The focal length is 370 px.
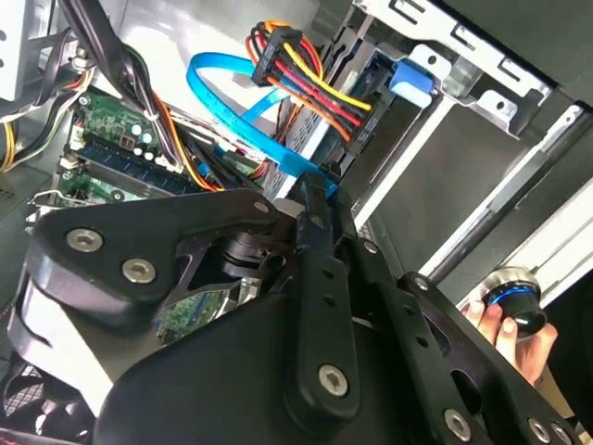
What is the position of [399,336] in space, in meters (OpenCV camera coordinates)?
(0.023, 0.026, 0.082)

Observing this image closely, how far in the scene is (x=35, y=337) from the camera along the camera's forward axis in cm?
7.1

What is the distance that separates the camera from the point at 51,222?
0.069m

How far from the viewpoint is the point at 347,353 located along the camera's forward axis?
0.228 feet

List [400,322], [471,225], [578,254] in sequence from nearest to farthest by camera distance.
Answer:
[400,322]
[471,225]
[578,254]

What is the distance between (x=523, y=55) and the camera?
12.4 centimetres

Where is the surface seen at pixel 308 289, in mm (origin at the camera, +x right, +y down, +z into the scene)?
(3, 15, 81)

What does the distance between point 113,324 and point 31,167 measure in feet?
1.084

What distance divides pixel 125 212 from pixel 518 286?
0.426 m

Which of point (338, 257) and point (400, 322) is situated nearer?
point (400, 322)

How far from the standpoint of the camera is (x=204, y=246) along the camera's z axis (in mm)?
96

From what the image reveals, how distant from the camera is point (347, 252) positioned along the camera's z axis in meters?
0.125

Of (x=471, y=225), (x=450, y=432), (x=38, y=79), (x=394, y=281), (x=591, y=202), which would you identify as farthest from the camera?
(x=591, y=202)

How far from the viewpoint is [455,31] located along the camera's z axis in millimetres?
124

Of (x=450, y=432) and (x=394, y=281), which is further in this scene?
(x=394, y=281)

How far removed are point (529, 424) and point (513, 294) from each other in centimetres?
36.7

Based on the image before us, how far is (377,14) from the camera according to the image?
0.398 ft

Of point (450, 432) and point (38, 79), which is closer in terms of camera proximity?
point (450, 432)

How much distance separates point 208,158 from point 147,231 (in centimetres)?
18.6

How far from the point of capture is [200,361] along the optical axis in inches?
2.47

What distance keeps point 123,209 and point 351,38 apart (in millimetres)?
159

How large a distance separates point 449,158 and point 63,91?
0.285 metres

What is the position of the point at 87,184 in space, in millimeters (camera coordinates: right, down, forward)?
(-183, -32, 322)
